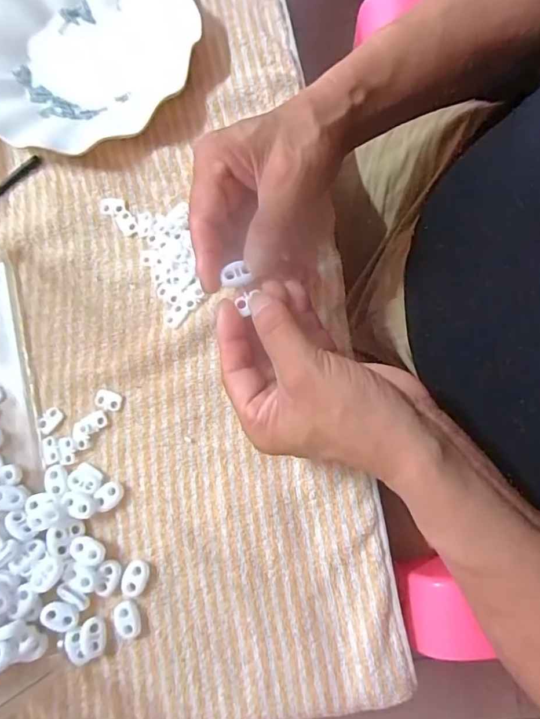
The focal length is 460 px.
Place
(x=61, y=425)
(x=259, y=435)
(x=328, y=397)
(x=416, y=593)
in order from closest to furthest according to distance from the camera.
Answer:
(x=328, y=397) → (x=259, y=435) → (x=416, y=593) → (x=61, y=425)

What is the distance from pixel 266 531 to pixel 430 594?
0.111 m

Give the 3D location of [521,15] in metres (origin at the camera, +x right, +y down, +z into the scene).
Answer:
(0.166, -0.225, 0.301)

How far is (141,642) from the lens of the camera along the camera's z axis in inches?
11.73

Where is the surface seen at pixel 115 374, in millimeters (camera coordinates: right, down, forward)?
(-108, 11, 331)

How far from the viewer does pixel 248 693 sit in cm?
28.6

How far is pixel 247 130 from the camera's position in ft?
0.881

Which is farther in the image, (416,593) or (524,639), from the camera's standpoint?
(416,593)

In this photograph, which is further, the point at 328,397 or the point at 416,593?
the point at 416,593

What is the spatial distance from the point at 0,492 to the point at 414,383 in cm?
27.1

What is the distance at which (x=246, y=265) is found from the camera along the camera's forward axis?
11.01 inches

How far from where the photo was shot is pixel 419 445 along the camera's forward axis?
223mm

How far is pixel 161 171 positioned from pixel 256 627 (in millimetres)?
329

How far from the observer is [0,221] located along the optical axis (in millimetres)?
364

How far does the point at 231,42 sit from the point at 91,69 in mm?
114

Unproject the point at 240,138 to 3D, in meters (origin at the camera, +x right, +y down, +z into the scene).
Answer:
(-0.016, -0.126, 0.267)

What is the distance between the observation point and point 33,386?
13.33 inches

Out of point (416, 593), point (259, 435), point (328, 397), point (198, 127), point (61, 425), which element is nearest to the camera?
point (328, 397)

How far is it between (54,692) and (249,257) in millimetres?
298

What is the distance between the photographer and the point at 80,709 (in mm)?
294

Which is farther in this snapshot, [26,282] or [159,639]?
[26,282]

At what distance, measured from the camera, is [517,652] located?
0.231 meters

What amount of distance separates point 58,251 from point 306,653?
1.079 ft
